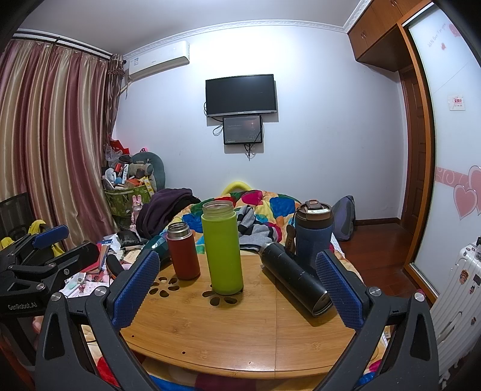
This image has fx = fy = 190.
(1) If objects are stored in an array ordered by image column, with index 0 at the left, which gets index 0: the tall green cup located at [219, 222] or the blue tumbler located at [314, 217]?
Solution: the tall green cup
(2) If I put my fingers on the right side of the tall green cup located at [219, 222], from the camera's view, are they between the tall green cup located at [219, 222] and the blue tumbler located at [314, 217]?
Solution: yes
